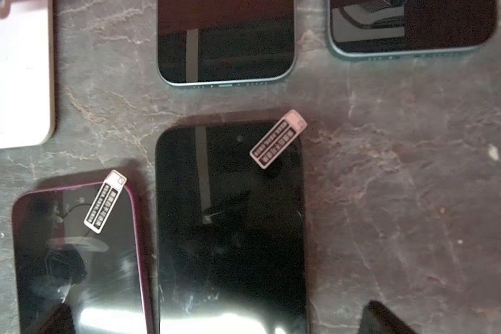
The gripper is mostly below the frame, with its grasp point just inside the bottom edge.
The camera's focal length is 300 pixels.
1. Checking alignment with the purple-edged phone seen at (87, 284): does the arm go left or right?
left
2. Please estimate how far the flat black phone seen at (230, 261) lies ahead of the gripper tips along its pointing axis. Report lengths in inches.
1.7 inches
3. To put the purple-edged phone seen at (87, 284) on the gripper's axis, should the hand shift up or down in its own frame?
down
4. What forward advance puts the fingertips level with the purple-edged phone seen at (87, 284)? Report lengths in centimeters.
4.7 centimeters
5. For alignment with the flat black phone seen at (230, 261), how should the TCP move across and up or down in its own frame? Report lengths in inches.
right 0.4 inches, down 0.8 inches
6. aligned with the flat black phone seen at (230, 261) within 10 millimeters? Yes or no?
no
